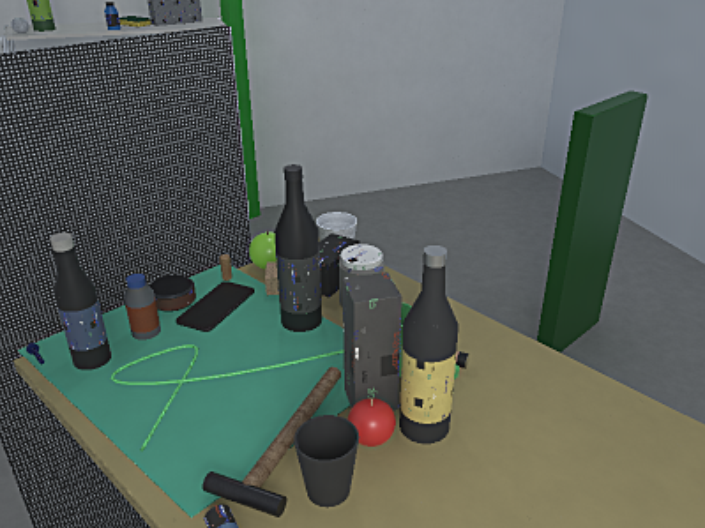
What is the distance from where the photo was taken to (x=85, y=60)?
1359mm

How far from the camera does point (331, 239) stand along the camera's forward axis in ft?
4.446

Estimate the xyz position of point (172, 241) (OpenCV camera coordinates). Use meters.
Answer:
(-0.443, -0.055, 1.650)

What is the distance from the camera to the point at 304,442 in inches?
33.89

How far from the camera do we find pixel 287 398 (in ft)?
3.408

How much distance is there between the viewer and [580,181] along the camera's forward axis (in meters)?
2.214

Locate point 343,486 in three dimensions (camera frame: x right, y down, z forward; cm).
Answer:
(-1.1, 28.7, 83.9)

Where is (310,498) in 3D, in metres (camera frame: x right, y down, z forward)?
(-0.055, 0.310, 0.863)

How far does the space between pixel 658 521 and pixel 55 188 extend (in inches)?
50.00

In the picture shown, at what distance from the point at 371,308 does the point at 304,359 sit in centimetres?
26.0

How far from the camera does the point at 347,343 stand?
0.980 meters

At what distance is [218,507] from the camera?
0.818 meters

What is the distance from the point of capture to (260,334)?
119.0 centimetres

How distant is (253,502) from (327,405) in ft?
0.724

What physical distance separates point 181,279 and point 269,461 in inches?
20.26

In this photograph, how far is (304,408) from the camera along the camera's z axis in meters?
0.979
